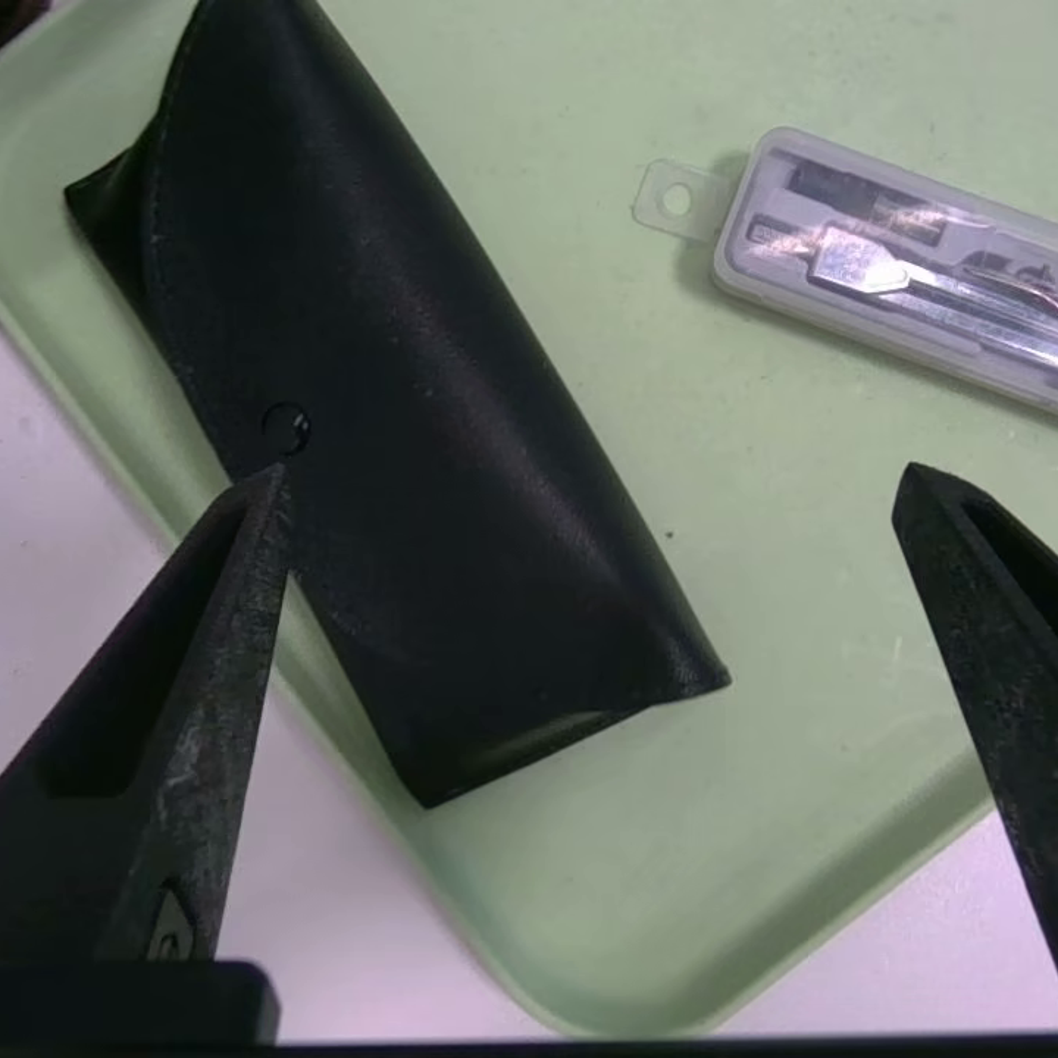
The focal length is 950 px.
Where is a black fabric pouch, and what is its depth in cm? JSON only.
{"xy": [274, 229], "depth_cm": 18.5}
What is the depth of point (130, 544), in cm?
22.0
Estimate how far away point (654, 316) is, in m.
0.217
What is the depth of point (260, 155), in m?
0.185
